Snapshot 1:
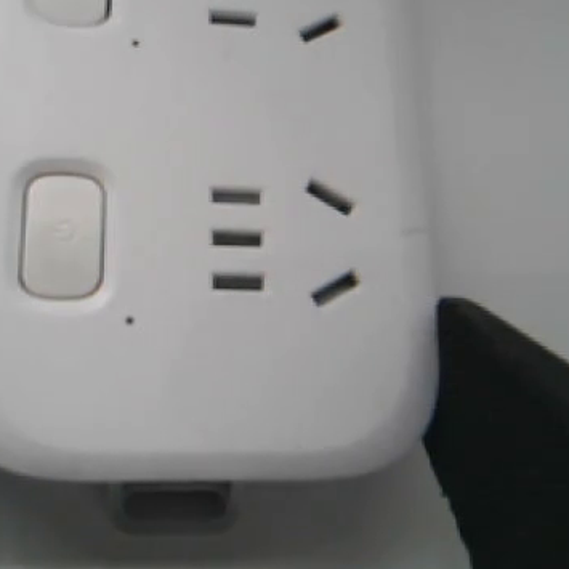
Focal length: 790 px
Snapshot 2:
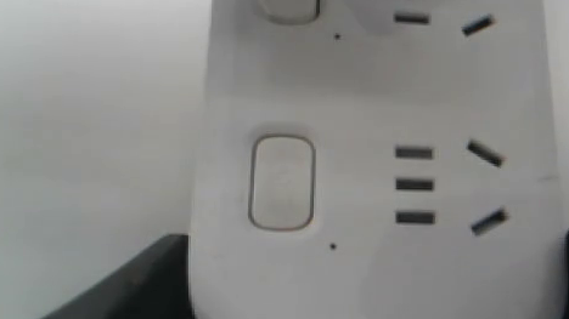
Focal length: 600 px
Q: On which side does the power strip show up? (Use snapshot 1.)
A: left
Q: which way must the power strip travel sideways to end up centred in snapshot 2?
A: left
